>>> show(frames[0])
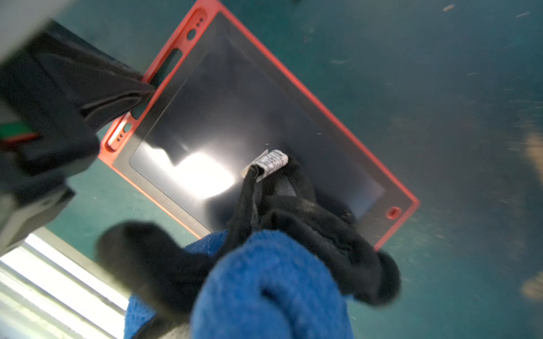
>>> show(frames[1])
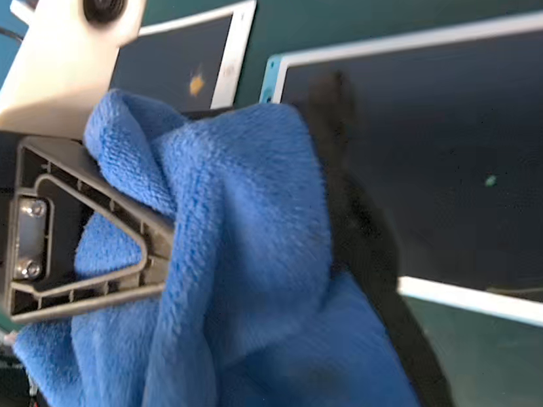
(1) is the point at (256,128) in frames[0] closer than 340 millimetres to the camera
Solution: Yes
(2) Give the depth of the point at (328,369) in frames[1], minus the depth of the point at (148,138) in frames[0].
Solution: -21 millimetres
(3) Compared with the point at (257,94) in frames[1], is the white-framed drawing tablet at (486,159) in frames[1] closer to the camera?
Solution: Yes
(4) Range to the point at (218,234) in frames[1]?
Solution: About 121 millimetres
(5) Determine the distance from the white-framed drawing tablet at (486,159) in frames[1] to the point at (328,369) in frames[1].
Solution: About 258 millimetres
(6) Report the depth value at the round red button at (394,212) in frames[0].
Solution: About 163 millimetres
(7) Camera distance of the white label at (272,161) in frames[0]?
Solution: About 129 millimetres
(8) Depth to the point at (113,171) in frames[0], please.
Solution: About 156 millimetres
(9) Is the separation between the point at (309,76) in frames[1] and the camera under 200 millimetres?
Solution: No
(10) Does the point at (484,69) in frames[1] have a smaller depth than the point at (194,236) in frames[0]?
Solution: No
